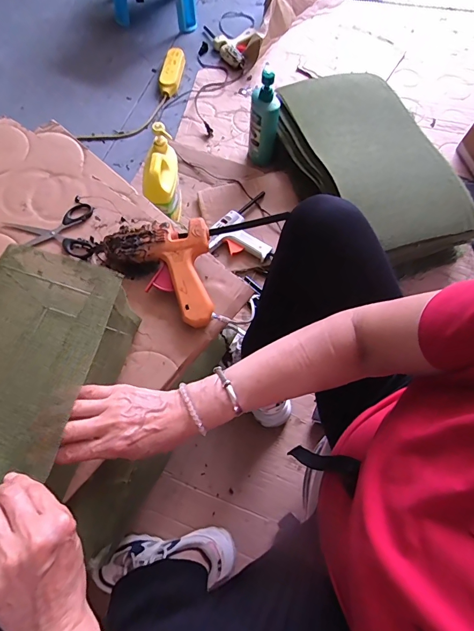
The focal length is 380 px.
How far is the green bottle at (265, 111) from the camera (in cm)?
99.6
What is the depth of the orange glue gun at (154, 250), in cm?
54.9
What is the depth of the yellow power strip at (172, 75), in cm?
122.0
